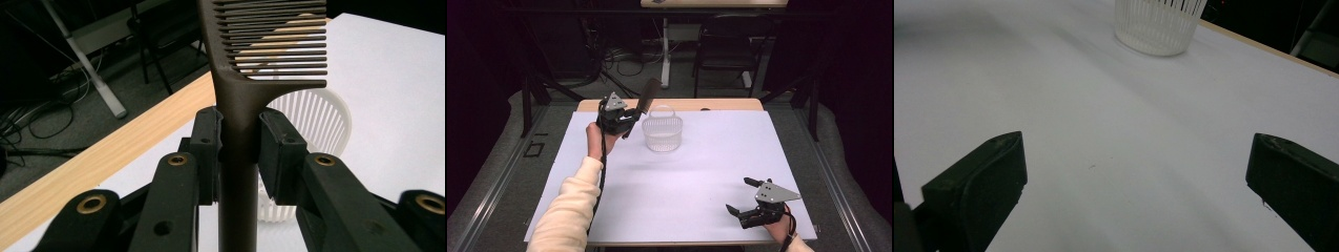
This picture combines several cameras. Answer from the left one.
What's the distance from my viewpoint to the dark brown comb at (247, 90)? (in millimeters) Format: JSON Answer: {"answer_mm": 96}
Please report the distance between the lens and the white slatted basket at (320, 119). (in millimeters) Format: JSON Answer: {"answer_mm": 249}
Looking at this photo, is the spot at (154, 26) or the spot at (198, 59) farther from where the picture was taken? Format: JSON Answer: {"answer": "spot at (198, 59)"}
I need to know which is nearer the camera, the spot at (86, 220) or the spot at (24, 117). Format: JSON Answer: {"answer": "spot at (86, 220)"}
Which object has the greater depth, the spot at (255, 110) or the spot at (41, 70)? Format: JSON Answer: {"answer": "spot at (41, 70)"}
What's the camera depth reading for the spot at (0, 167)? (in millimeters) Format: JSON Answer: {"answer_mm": 1215}
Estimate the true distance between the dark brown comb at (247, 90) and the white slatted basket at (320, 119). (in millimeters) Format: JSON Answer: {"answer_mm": 182}
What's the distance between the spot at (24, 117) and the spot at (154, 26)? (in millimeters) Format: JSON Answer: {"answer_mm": 1142}
